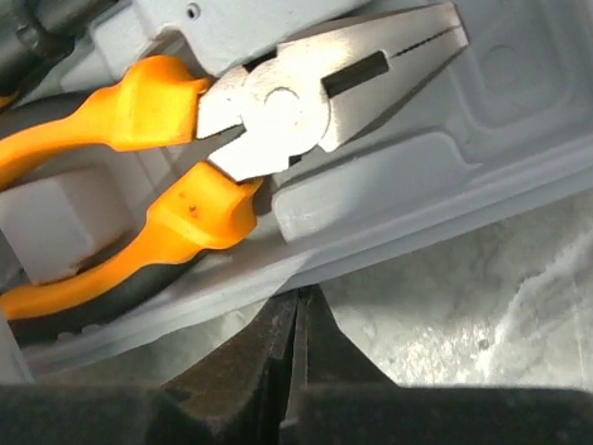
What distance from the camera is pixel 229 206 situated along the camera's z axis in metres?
0.123

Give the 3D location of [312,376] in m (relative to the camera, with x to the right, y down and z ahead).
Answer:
(0.003, 0.023, 0.082)

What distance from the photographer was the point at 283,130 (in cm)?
11.5

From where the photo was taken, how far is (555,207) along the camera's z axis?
0.416 feet

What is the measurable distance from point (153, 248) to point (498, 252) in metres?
0.084

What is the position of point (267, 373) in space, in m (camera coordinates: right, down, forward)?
(-0.004, 0.023, 0.083)

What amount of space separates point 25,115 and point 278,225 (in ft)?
0.223

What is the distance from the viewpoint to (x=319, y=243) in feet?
0.410

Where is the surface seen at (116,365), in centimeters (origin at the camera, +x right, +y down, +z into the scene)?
(-6.0, 4.8, 18.6)

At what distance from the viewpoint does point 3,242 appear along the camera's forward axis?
16.7cm

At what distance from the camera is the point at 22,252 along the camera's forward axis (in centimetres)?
15.3

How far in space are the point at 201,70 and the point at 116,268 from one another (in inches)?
2.13

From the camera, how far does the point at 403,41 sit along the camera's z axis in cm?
10.4

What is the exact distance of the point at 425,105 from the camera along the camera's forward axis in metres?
0.117

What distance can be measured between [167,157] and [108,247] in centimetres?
2.9

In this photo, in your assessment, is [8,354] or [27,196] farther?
[27,196]

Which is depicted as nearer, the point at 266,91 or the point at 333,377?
the point at 333,377

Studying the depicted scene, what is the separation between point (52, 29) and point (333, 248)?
0.083 meters

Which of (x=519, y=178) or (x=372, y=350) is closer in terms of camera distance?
(x=519, y=178)

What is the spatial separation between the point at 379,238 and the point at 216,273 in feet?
0.137

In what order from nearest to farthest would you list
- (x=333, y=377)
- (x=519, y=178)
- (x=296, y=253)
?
(x=333, y=377), (x=519, y=178), (x=296, y=253)

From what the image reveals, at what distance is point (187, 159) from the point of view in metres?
0.142

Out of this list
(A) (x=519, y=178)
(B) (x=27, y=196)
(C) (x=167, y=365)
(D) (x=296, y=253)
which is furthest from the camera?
(C) (x=167, y=365)
